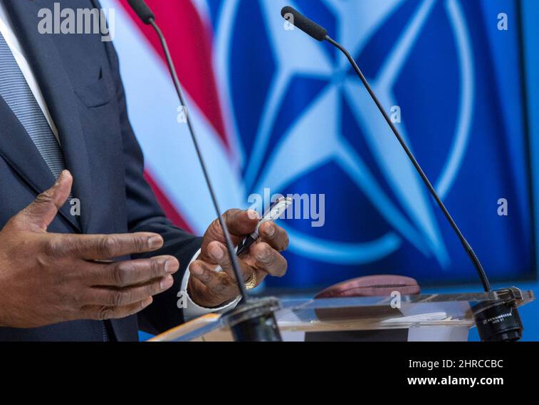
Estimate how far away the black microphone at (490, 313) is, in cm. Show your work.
Opposite edges: (311, 20), (510, 341)
Actual size across the view: about 37.5 cm
Size in pixels = sqrt((510 - 311)^2 + (341 - 20)^2) = 378 px
Focal length: about 2920 px
Depth = focal length * actual size / size in pixels = 2920 * 37.5 / 378 = 289.7 cm
